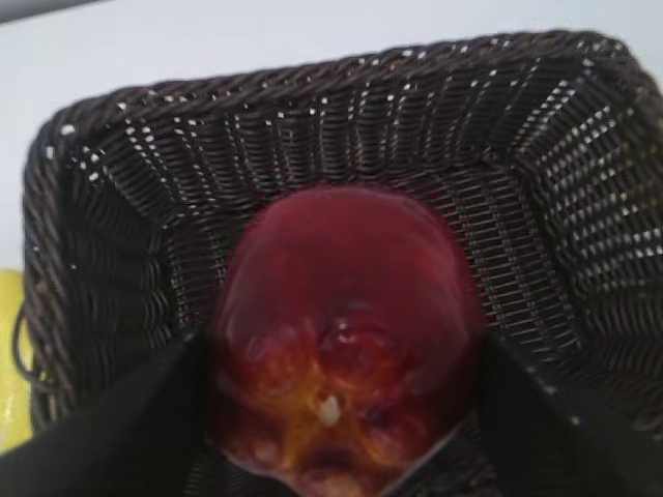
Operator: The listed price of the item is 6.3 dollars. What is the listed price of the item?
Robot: The listed price of the item is 6.3 dollars.
Operator: Estimate the distance from the camera to the apple at (x=348, y=310). (Unit: cm)
Robot: 10.3 cm
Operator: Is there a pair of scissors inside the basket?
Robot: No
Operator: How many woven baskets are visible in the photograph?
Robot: One basket
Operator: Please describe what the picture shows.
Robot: The picture shows a shiny dark red object resembling an apple, with a yellowish area around its lobed end, above a dark woven basket on a white surface, with part of a yellow object at the left edge.
